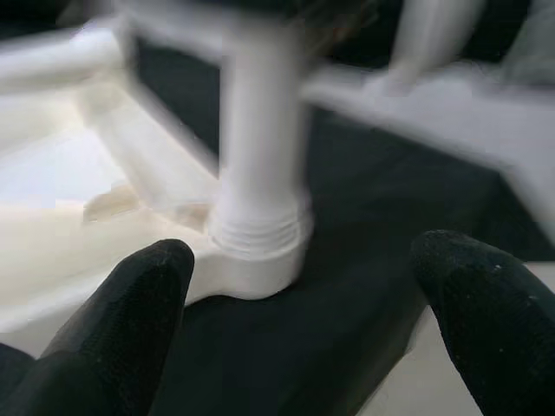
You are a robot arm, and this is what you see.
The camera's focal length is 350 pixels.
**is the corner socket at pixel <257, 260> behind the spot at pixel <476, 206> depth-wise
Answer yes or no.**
no

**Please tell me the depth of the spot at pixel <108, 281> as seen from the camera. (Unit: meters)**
about 0.073 meters

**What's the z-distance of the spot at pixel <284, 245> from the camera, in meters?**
about 0.187 meters

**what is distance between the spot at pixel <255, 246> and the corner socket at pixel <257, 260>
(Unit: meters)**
about 0.008 meters

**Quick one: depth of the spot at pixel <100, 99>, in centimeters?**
about 37.8 centimeters

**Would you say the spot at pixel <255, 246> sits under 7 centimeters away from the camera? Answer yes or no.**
no

